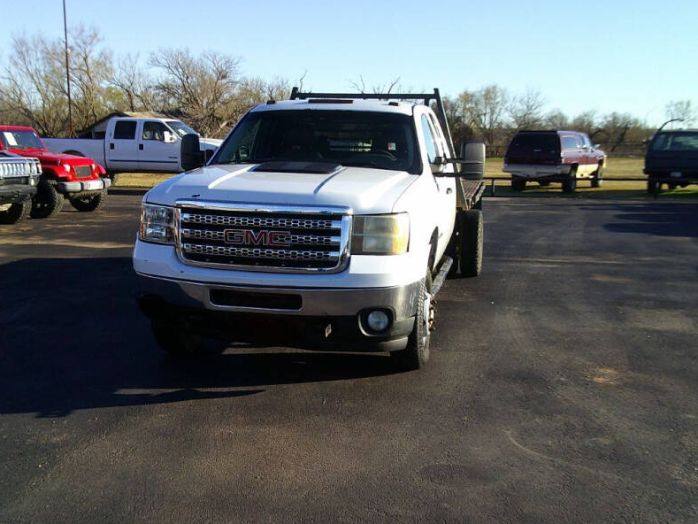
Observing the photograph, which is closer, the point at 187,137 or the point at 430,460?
the point at 430,460

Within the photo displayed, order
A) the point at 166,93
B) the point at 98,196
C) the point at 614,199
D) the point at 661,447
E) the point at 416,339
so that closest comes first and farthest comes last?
the point at 661,447
the point at 416,339
the point at 98,196
the point at 614,199
the point at 166,93

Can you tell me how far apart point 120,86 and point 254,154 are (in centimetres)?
5211

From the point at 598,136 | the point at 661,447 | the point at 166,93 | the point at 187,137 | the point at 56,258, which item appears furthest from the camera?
the point at 598,136

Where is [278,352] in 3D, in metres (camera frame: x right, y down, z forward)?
(-0.59, 0.75, 5.64)

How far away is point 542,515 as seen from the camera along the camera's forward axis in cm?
323

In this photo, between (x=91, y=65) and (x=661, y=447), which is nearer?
(x=661, y=447)

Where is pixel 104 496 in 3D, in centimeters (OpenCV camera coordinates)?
(-121, 116, 337)

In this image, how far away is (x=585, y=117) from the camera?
7306 cm

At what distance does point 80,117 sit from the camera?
48.8 meters

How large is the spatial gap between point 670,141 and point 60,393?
21.4 metres

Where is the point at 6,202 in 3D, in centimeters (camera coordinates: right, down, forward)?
(-632, -110, 1253)

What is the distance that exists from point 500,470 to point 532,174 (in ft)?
68.3

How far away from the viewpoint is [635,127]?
6550 cm

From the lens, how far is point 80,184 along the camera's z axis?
48.1ft

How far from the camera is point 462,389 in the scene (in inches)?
193

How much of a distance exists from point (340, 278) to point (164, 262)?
124cm

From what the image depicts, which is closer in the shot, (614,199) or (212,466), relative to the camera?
(212,466)

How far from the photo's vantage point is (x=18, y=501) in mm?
3307

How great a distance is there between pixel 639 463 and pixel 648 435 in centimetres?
42

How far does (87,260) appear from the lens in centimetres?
985

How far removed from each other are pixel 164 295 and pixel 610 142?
210ft

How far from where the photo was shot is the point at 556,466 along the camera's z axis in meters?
3.74
